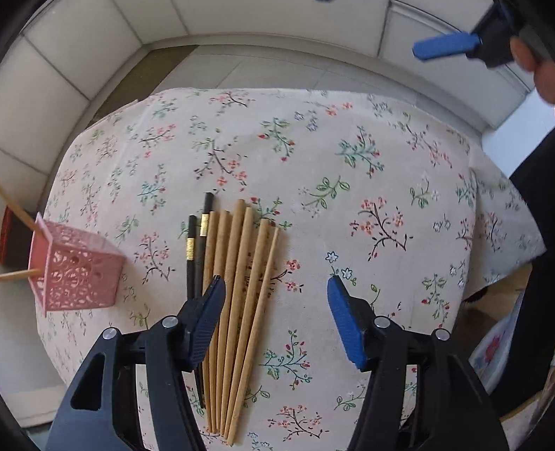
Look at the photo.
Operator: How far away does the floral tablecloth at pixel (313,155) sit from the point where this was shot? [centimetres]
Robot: 19.3 cm
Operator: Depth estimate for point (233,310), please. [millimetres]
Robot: 168 mm
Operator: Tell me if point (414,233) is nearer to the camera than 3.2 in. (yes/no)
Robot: no
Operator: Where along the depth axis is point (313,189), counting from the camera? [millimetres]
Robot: 186 mm
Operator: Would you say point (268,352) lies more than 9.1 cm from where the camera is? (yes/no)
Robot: yes
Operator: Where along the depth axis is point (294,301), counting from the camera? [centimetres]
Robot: 16.8 cm
